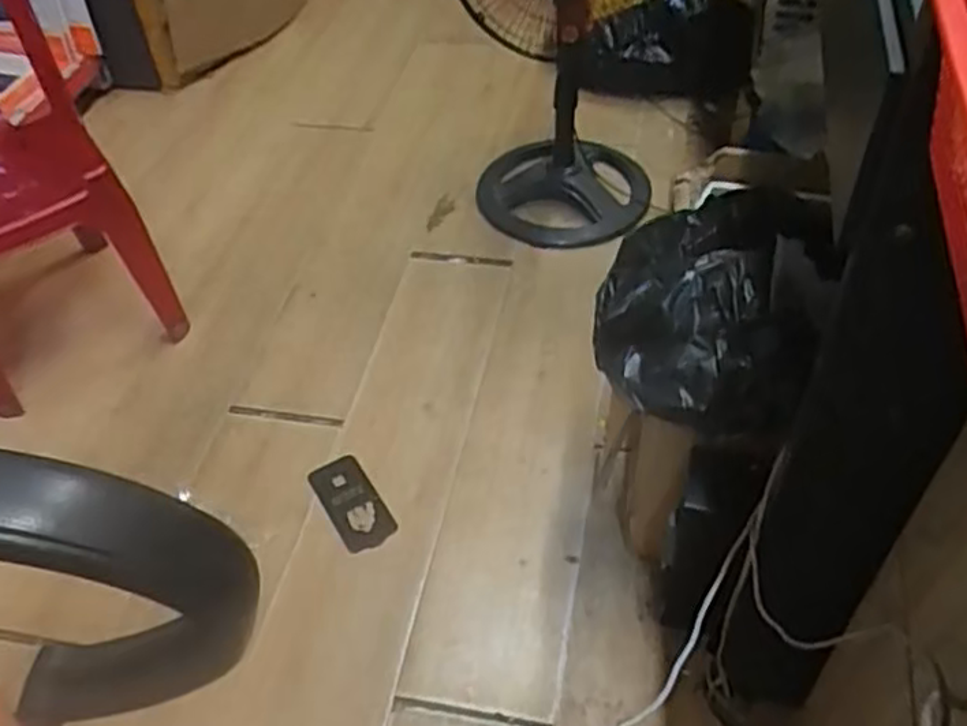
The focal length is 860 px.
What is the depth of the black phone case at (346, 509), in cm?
119.6
